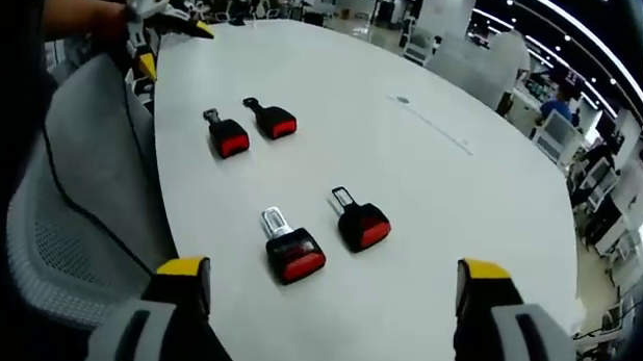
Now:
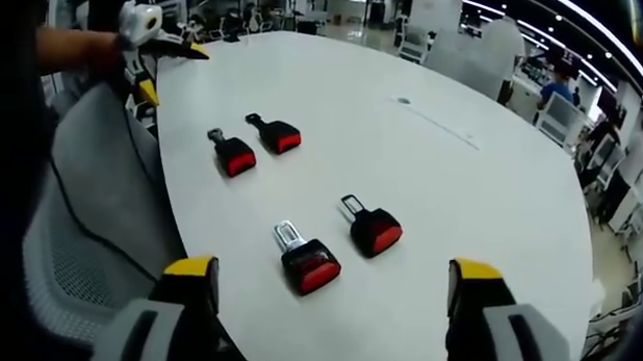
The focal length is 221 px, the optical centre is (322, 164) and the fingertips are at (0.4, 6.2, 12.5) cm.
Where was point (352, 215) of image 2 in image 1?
[341, 208]
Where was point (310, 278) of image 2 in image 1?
[294, 267]
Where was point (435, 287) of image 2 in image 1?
[424, 288]
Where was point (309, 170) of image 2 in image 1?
[302, 158]
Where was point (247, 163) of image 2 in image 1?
[240, 146]
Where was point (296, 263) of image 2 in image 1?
[281, 250]
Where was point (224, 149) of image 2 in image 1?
[218, 130]
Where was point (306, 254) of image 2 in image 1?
[291, 242]
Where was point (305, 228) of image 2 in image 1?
[293, 216]
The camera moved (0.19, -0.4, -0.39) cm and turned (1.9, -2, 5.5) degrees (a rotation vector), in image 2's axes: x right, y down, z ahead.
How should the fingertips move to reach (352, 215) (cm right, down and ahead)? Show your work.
Match in image 1: (341, 208)
Lens distortion: small
Without the rotation = (341, 208) rotated by (-1.9, 2, -5.5) degrees = (353, 213)
Parallax in y = 213 - 215 = -2 px, too small to triangulate
Depth by eye ≈ 28.1 cm
Right of the camera ≈ 3.9 cm
Down from the camera ≈ 6.7 cm
Offset = (right, down, depth) - fingertips = (3.9, 6.7, 28.1) - (0.4, 6.2, 12.5) = (3.5, 0.5, 15.6) cm
Is that point where the fingertips would close? no
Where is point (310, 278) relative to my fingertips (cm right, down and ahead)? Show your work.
Match in image 1: (294, 267)
Lens distortion: small
Without the rotation = (294, 267) rotated by (-1.9, 2, -5.5) degrees = (312, 278)
Parallax in x = 312 - 310 = 2 px, too small to triangulate
Depth by eye ≈ 19.3 cm
Right of the camera ≈ -1.2 cm
Down from the camera ≈ 11.0 cm
Offset = (right, down, depth) - fingertips = (-1.2, 11.0, 19.3) - (0.4, 6.2, 12.5) = (-1.6, 4.8, 6.8) cm
Is that point where the fingertips would close? no
